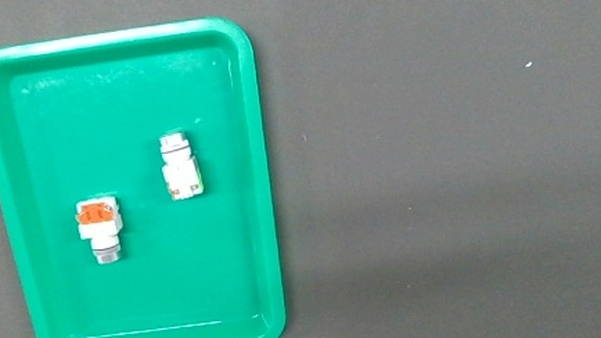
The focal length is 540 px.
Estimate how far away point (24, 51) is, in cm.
48.9
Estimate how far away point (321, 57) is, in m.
0.51
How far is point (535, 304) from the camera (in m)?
0.59
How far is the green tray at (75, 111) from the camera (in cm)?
52.8
